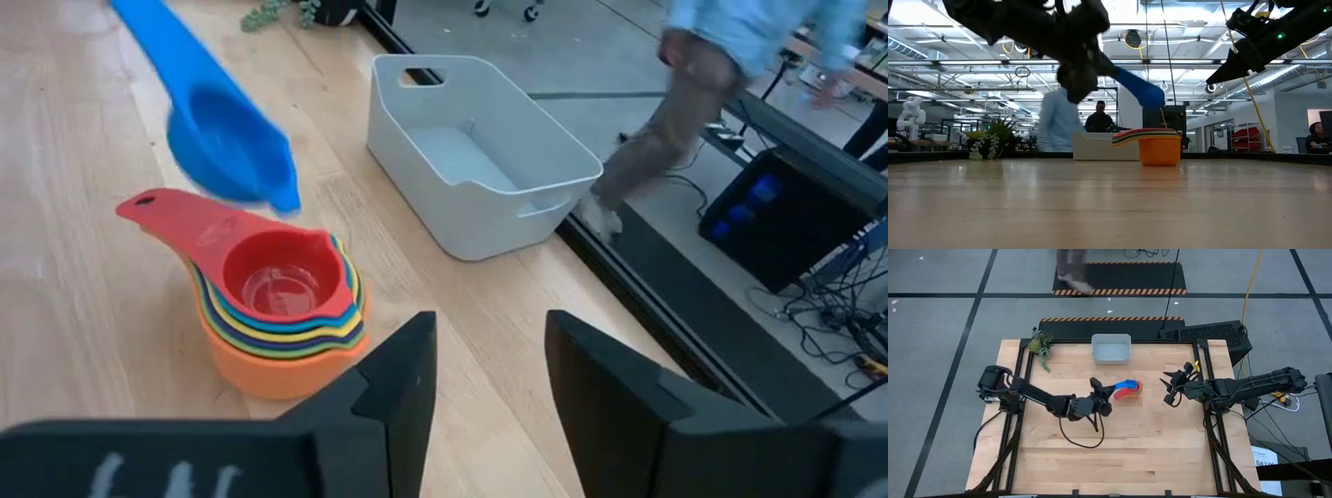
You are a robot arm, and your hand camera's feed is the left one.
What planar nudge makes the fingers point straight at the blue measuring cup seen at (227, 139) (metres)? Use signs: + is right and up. -0.103, 0.034
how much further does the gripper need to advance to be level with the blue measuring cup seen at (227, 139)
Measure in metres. 0.099
